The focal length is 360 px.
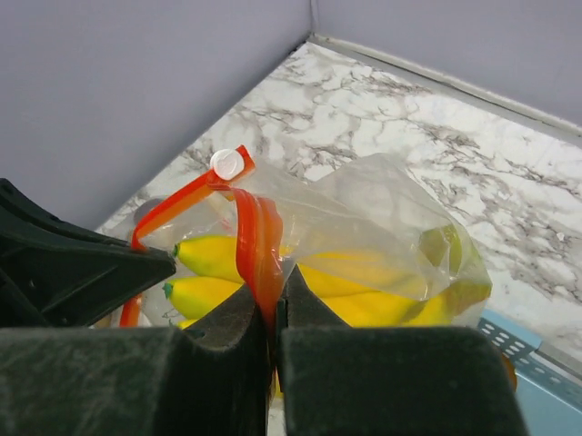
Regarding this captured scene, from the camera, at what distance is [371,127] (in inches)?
24.13

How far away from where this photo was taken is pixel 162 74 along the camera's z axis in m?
0.62

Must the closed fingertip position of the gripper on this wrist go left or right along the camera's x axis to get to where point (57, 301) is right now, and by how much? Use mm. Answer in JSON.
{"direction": "left", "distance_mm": 137}

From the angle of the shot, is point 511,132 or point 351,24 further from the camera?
point 351,24

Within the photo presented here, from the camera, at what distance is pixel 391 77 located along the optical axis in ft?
2.17

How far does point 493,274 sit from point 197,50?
599mm

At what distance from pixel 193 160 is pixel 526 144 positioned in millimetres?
557

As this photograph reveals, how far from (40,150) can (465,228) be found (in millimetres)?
643

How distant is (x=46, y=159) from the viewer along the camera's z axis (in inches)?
22.26

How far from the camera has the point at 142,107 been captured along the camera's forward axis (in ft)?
2.06

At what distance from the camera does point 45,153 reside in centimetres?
55.8

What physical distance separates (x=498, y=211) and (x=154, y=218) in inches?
17.92

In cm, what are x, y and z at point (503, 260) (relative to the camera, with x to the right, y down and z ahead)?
(27.0, 5.2, 45.5)

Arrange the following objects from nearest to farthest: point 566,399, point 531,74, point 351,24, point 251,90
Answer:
1. point 566,399
2. point 531,74
3. point 351,24
4. point 251,90

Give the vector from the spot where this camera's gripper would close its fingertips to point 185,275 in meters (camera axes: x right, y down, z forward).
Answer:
(-0.064, 0.019, 0.086)

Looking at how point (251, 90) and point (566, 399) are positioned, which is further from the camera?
point (251, 90)

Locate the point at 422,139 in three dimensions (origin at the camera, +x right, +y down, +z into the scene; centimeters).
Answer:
(20.9, -12.9, 57.6)

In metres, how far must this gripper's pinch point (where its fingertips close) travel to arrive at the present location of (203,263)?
0.09

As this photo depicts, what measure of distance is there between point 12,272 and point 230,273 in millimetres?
124

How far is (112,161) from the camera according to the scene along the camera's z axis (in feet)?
2.11

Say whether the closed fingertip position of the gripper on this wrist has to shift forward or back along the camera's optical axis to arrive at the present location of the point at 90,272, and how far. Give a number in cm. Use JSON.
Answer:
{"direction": "forward", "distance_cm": 7.6}

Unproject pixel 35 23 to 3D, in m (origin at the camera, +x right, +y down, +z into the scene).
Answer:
(-0.340, -0.259, 0.467)

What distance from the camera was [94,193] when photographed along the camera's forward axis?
0.65 metres

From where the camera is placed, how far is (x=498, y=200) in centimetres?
49.5

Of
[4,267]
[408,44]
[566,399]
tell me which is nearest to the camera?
[4,267]

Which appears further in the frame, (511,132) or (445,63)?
(445,63)
